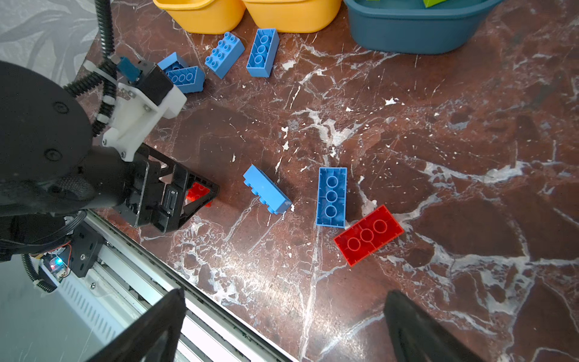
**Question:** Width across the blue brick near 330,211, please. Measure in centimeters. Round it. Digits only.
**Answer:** 3

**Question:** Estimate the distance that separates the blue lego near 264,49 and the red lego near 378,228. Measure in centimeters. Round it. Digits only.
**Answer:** 29

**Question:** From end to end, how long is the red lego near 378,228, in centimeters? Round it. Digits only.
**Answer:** 6

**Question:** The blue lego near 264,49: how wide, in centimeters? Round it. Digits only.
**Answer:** 4

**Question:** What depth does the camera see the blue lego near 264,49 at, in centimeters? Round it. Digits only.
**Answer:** 31

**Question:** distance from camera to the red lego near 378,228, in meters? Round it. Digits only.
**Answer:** 0.21

